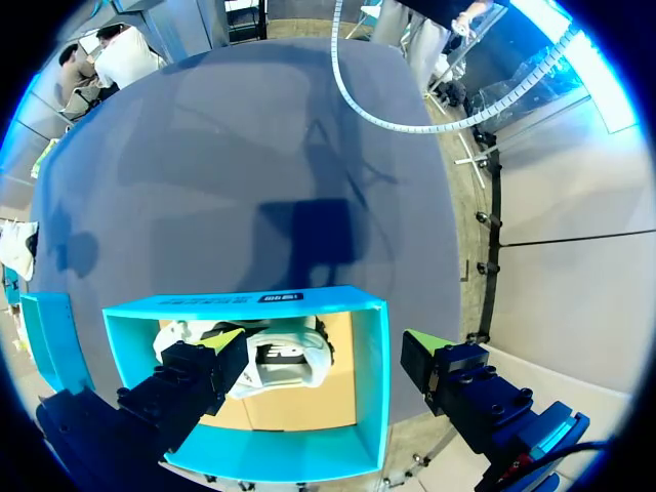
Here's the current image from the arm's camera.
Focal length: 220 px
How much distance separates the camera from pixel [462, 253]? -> 1252 millimetres
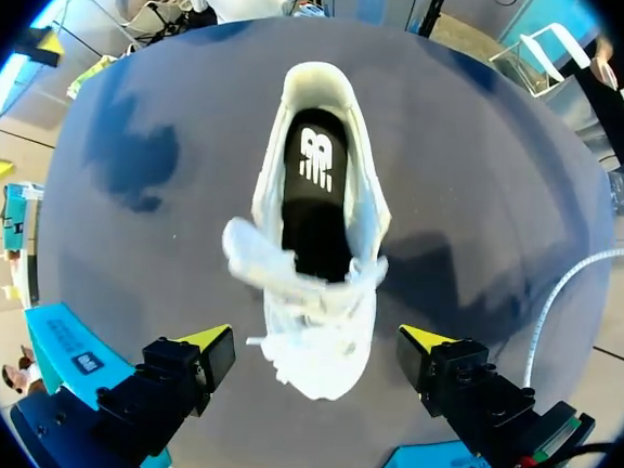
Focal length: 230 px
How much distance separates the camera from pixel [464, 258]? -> 222 millimetres
